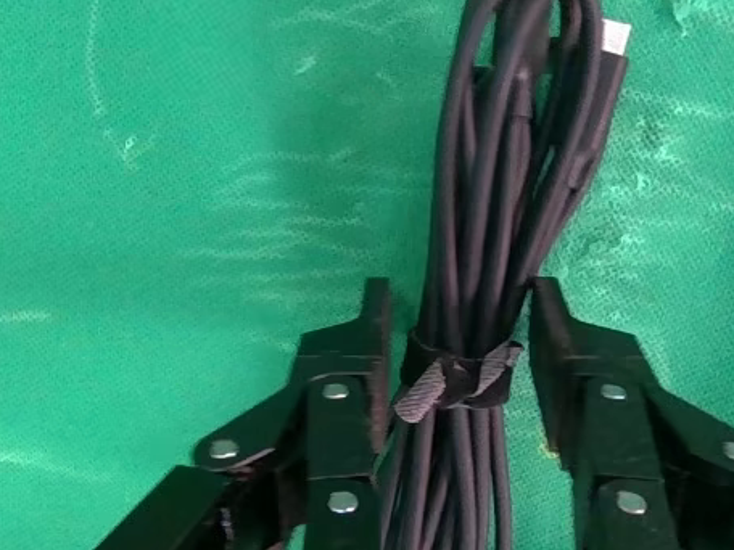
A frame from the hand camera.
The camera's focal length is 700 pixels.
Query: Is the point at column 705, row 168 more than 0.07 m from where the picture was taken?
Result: yep
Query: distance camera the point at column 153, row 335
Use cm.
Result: 18.3 cm
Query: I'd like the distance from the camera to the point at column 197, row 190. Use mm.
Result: 174 mm
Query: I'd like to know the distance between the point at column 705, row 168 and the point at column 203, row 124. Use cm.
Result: 11.9 cm
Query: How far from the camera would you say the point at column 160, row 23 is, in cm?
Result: 16.7 cm
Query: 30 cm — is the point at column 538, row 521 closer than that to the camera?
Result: yep
